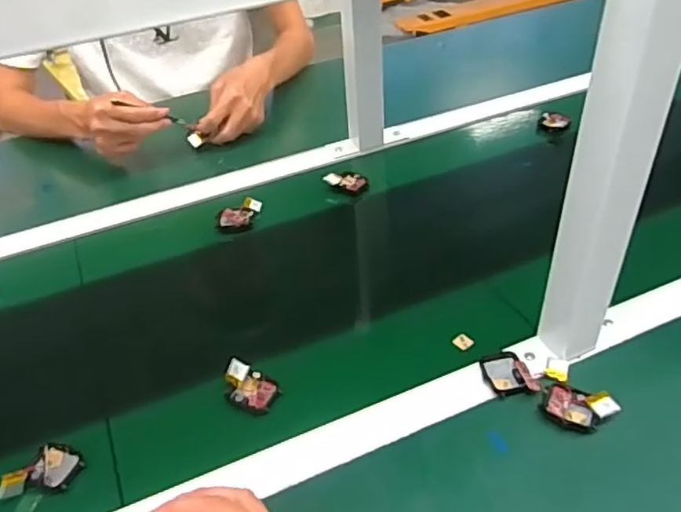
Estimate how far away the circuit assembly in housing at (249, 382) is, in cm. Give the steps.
Endpoints: (227, 365), (278, 397)
Real span: about 5.6 cm
Apparent span = sqrt((278 - 227)^2 + (397 - 365)^2) = 60 px
Focal length: about 620 px
Distance from the camera = focal length * real span / apparent span = 620 * 5.6 / 60 = 57.9 cm
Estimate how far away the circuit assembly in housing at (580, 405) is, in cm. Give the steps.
Endpoints: (542, 396), (621, 411)
Real span: about 6.9 cm
Apparent span = sqrt((621 - 542)^2 + (411 - 396)^2) = 80 px
Distance from the camera = focal length * real span / apparent span = 620 * 6.9 / 80 = 53.5 cm
